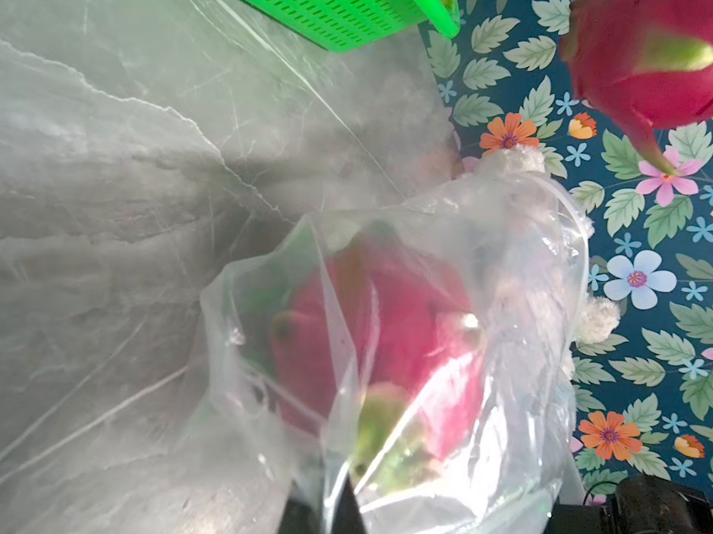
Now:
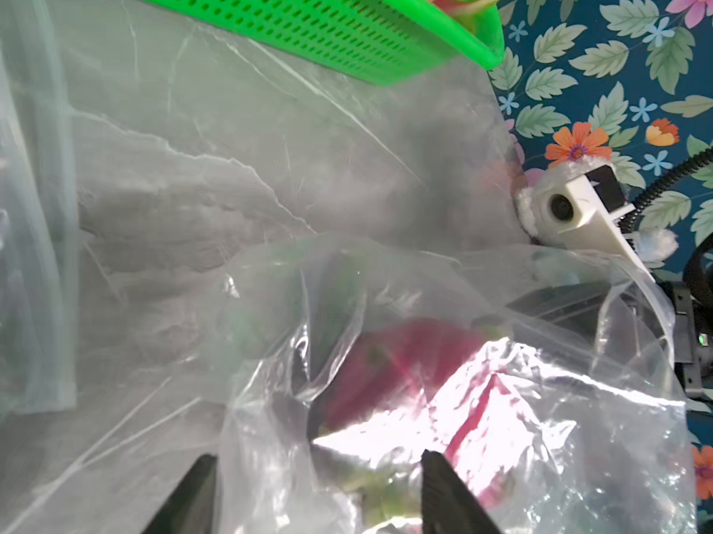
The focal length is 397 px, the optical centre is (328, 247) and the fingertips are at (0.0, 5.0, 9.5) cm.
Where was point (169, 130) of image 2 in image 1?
[86, 60]
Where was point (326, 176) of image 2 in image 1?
[277, 141]
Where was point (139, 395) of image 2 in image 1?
[44, 401]
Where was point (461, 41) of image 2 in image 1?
[427, 3]
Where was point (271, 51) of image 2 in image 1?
out of view
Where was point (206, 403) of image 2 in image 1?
[140, 405]
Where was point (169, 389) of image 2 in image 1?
[89, 390]
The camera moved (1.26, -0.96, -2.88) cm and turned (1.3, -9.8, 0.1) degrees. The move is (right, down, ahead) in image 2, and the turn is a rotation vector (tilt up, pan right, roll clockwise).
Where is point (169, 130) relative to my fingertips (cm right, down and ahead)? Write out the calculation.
Same point in image 1: (86, 60)
Lens distortion: small
Without the rotation = (86, 60) rotated by (-1.3, 9.8, -0.1) degrees = (173, 86)
Shift in y = 86 - 130 = -44 px
Pixels from centre = 86 - 247 = -161 px
Depth = (focal length · move down - pixels from centre · move ahead) / shift = (397 · (-0.96) - (-161) · (-2.88)) / (-44) = (-381.12 - 463.68) / (-44) = -844.8 / (-44) = 19.2 cm
Right of the camera ≈ -7.7 cm
Down from the camera ≈ -5.3 cm
From the fingertips = (right, down, depth) - fingertips = (-7.7, -5.3, 19.2) - (0.0, 5.0, 9.5) = (-7.7, -10.3, 9.7) cm
If I closed now, would that point be between the fingertips? no
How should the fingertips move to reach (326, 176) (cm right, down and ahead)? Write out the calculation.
Same point in image 1: (277, 141)
Lens distortion: small, but non-square pixels can throw off triangulation
Estimated depth ≈ 27.7 cm
Right of the camera ≈ -0.2 cm
Down from the camera ≈ -4.7 cm
From the fingertips = (right, down, depth) - fingertips = (-0.2, -4.7, 27.7) - (0.0, 5.0, 9.5) = (-0.2, -9.7, 18.2) cm
If I closed now, would that point be between the fingertips? no
